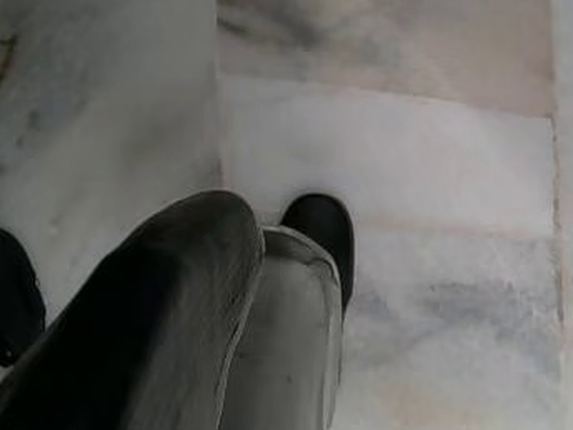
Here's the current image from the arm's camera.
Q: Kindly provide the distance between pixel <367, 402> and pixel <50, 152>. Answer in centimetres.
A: 36.9
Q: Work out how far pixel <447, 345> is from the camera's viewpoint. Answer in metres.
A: 0.611
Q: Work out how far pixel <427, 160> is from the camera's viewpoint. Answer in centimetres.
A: 59.3
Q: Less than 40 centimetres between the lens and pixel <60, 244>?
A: Nope
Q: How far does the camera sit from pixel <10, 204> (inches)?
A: 25.3
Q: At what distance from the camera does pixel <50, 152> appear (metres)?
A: 0.633
